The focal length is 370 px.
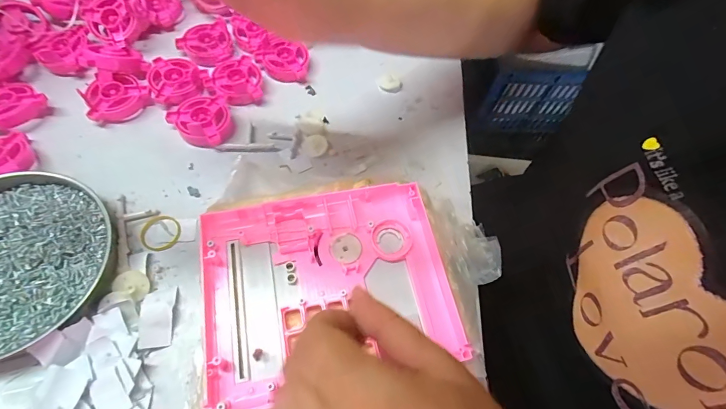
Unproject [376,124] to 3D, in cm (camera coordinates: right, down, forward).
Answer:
(1.4, -8.0, 37.3)

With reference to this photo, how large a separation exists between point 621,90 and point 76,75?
17.87 inches

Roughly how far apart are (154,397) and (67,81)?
309 millimetres

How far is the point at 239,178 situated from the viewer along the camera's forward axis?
0.32 metres

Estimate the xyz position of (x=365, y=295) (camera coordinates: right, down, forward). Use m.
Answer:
(0.001, 0.047, 0.190)

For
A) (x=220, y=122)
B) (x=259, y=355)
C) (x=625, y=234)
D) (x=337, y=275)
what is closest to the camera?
(x=625, y=234)

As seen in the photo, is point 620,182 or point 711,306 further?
point 620,182

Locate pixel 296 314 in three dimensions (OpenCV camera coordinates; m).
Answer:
(-0.045, 0.075, 0.253)

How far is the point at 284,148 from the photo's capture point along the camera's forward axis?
349mm

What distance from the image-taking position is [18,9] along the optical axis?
0.37 meters

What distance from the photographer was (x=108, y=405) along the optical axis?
9.22 inches

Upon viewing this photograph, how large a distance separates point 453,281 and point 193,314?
0.626 feet

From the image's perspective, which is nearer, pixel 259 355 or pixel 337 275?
pixel 259 355

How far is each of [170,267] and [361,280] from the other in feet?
0.49

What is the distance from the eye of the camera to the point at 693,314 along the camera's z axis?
164 millimetres

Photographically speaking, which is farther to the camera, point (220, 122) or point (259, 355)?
point (220, 122)

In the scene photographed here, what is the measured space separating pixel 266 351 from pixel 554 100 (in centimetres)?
97.1

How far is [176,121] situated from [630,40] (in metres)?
0.34

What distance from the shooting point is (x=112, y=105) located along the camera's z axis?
335 mm

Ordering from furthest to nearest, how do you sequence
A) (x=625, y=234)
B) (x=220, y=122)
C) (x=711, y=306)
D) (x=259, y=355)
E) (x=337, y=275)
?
(x=220, y=122) → (x=337, y=275) → (x=259, y=355) → (x=625, y=234) → (x=711, y=306)

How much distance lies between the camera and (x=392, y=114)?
0.38 meters

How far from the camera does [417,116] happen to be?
38.4 cm

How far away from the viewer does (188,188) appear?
1.037 feet
